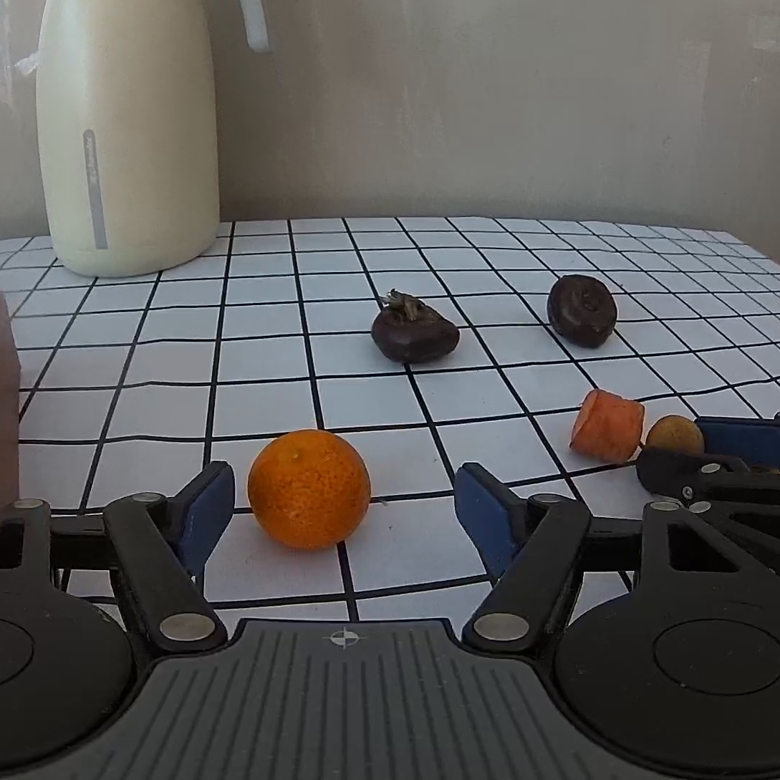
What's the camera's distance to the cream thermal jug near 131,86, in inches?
About 11.4in.

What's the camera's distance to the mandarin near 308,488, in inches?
About 6.2in.

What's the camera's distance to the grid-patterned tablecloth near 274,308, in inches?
About 12.5in.

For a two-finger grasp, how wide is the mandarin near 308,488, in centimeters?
Somewhere near 3.9cm.

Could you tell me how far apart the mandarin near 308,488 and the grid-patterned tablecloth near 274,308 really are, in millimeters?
Approximately 177mm.

